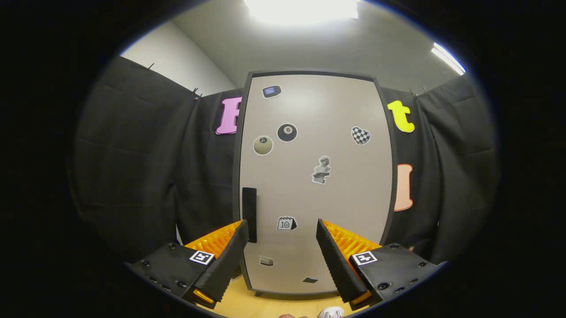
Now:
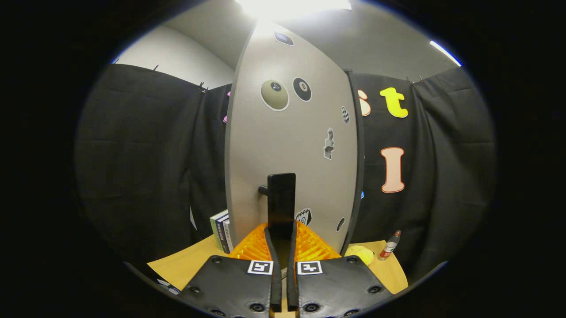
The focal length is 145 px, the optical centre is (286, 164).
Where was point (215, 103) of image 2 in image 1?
[207, 112]
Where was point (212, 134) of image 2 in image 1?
[203, 145]
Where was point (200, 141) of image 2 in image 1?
[191, 151]
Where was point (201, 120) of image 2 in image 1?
[192, 130]
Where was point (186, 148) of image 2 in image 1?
[176, 157]
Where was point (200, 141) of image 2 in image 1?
[190, 151]
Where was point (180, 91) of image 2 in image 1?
[174, 98]
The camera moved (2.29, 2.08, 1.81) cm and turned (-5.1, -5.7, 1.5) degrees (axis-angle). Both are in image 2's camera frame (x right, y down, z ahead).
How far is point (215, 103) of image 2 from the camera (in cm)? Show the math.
In image 1: (207, 112)
Lens distortion: too large to triangulate
Depth ≈ 88.4 cm
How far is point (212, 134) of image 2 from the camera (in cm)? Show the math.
In image 1: (203, 145)
Lens distortion: too large to triangulate
Depth ≈ 86.7 cm
